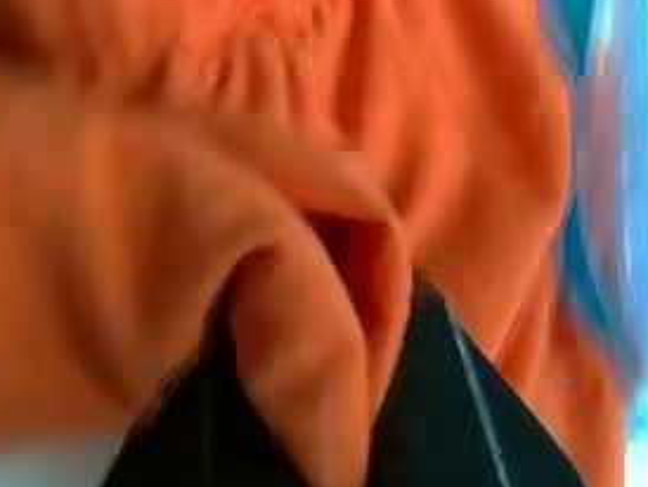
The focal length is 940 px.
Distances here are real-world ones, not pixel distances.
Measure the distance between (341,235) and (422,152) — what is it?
0.142ft

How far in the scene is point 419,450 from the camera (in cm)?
6.4

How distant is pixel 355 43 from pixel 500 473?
0.190 feet

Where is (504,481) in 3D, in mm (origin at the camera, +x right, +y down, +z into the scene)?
(12, 16, 65)

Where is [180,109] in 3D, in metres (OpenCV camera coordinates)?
(-0.013, -0.012, 0.080)

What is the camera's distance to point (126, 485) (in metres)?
0.063

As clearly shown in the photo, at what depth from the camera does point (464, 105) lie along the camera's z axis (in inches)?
4.55

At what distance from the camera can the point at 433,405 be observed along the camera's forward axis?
66 millimetres

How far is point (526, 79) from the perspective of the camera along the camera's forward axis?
4.77 inches

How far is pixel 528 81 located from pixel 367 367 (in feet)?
0.219

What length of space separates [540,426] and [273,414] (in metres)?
0.020

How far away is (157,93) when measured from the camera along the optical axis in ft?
0.272

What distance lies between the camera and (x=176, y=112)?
0.079m

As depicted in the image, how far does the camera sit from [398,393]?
66 mm

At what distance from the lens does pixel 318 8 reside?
0.343 feet

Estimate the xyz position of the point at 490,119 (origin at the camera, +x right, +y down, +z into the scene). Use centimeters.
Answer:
(2.1, -1.6, 11.8)

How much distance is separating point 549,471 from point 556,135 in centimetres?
6.7

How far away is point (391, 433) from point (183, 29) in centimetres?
4.5
